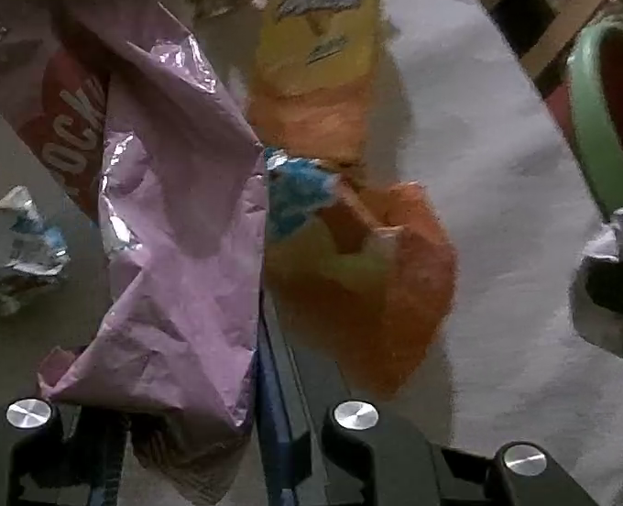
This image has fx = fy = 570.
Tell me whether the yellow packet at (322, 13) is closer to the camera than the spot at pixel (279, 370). no
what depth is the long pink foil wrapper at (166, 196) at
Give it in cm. The long pink foil wrapper at (166, 196) sits about 10.4 cm away.
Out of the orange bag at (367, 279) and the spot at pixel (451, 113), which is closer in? Closer: the orange bag at (367, 279)
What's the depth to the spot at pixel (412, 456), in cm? It's roughly 7.6 cm from the lens.
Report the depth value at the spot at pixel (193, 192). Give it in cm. Roughly 10.9 cm.
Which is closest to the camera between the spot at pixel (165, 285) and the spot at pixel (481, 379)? The spot at pixel (165, 285) is in front.
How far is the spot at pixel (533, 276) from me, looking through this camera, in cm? 31.7 cm or so.
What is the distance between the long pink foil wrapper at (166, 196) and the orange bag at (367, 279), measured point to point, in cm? Roughly 12.0 cm.
